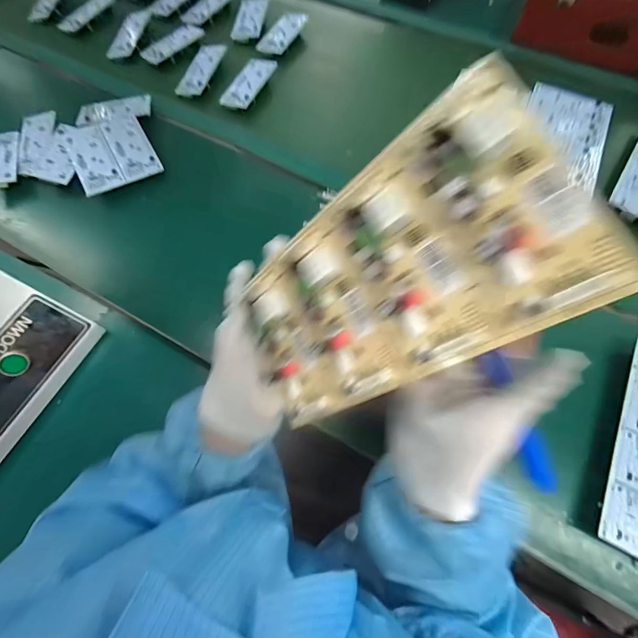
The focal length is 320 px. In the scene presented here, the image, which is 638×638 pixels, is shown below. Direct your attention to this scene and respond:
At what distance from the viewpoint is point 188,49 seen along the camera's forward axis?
23.85 inches

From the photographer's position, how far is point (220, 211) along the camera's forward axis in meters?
0.65

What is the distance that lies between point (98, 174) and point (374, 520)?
0.56 m

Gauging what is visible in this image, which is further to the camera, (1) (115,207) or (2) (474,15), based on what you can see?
(2) (474,15)

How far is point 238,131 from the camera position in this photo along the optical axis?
610mm

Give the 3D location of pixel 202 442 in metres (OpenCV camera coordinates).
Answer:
(-0.095, 0.100, 0.262)

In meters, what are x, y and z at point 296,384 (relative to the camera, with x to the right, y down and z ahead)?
(-0.017, 0.050, 0.250)

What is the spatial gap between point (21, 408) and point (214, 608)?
1.228 ft

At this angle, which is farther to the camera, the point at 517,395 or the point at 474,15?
the point at 474,15

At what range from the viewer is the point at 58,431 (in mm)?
445

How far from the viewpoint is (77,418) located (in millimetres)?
463

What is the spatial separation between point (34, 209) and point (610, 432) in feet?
2.69

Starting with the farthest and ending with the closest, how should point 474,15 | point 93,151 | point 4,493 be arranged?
point 474,15
point 93,151
point 4,493

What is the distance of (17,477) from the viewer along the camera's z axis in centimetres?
41.5

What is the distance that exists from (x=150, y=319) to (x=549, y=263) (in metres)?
0.69

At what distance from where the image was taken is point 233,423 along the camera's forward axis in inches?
10.08

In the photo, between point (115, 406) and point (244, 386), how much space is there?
36.9 cm

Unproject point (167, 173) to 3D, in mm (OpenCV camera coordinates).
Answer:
(-266, -256, 568)

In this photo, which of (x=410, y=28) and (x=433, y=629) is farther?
(x=410, y=28)

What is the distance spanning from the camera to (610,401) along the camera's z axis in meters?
0.36

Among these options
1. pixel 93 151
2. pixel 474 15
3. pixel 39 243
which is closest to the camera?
pixel 93 151

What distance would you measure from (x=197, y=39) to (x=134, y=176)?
0.34 m

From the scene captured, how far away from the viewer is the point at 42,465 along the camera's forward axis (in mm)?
437
